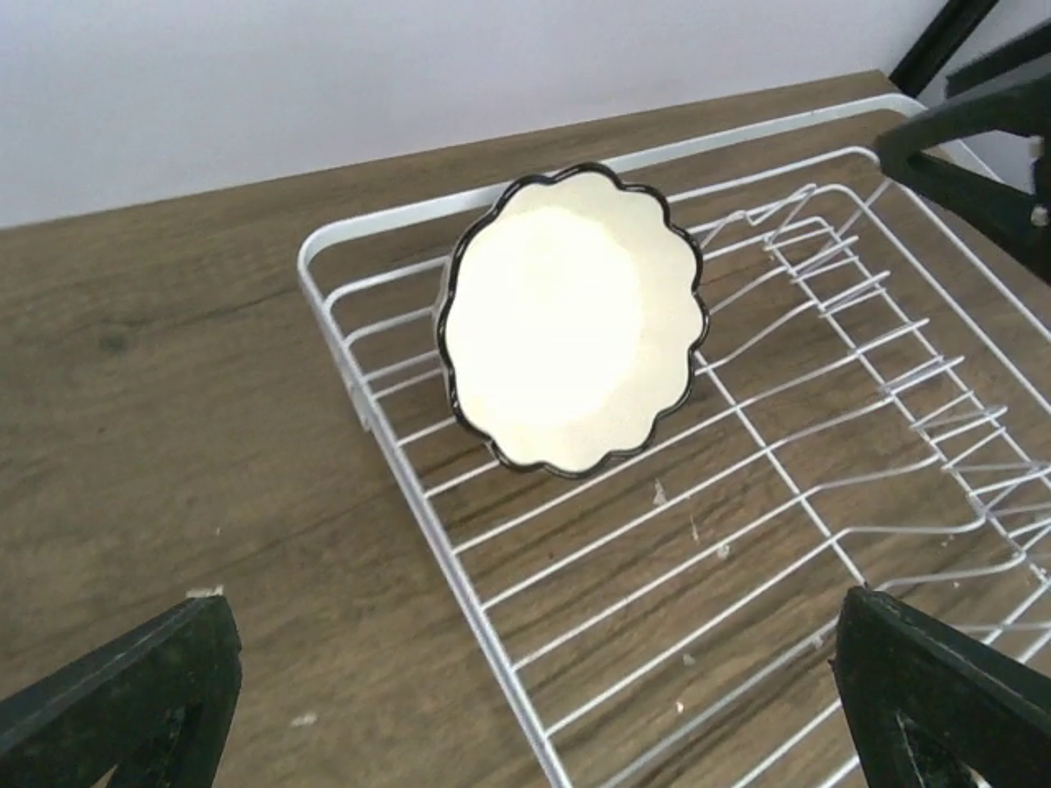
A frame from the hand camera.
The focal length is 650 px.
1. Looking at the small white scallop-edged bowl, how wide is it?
About 0.137m.
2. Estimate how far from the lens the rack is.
About 0.328m.
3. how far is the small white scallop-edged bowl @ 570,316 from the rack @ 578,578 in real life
About 0.133m.
